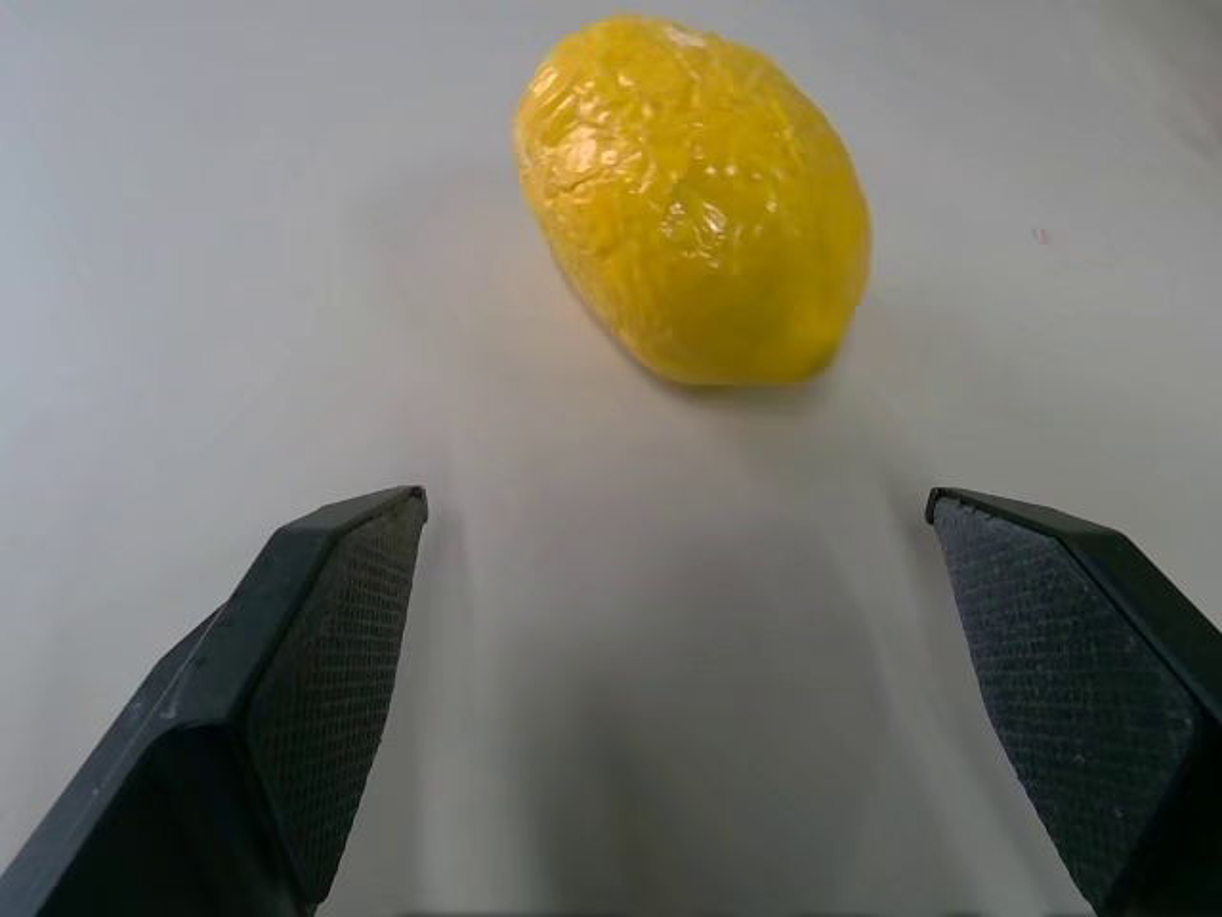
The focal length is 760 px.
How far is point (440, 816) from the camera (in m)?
0.091
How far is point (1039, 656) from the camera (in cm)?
7.6
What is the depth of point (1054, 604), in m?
0.074
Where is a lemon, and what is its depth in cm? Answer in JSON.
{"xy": [694, 199], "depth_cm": 10.6}
